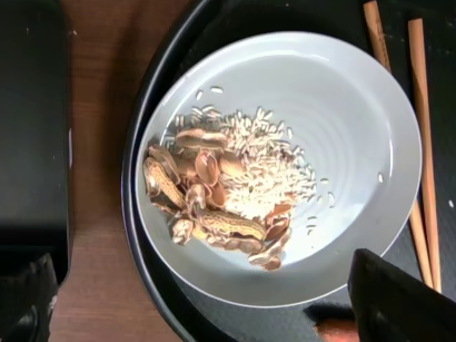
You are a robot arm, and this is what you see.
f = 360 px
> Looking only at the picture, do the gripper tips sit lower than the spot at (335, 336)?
nope
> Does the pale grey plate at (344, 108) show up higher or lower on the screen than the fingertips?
higher
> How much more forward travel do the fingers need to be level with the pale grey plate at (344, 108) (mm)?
approx. 157 mm
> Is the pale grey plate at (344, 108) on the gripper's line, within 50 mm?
nope
